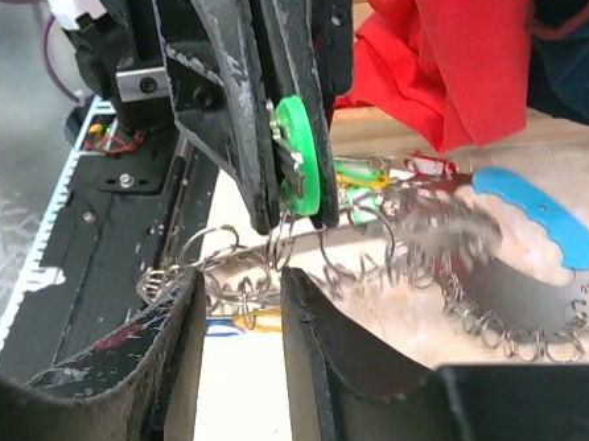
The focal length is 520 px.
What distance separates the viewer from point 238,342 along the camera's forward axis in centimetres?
41.1

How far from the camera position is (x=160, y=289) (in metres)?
0.45

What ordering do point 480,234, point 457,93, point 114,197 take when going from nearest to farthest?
point 457,93
point 480,234
point 114,197

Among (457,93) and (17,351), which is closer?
(457,93)

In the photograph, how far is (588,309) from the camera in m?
0.39

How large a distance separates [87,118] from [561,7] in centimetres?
46.8

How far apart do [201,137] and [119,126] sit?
423 millimetres

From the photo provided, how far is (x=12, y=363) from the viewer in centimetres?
41.7

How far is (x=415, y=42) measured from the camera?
1.499ft

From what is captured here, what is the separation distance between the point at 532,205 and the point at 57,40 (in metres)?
0.59

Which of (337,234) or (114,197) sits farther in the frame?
(114,197)

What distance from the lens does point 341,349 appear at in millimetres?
85

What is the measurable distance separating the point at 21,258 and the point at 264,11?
444 mm

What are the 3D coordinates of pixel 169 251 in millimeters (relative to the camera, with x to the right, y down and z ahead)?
(-116, 29, 473)

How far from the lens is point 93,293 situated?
445 millimetres

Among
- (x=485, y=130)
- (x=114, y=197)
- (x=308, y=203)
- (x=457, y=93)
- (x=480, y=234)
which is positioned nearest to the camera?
(x=308, y=203)

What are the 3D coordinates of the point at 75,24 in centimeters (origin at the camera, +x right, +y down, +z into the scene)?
(-17.7, -15.9, 40.1)

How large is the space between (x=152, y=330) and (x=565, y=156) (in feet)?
1.51

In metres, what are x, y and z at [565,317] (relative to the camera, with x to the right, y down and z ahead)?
(0.197, 0.070, 0.390)

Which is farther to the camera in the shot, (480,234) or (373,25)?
(373,25)

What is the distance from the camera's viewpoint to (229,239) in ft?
1.52

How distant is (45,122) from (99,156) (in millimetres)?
99

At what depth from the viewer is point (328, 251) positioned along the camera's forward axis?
17.44 inches
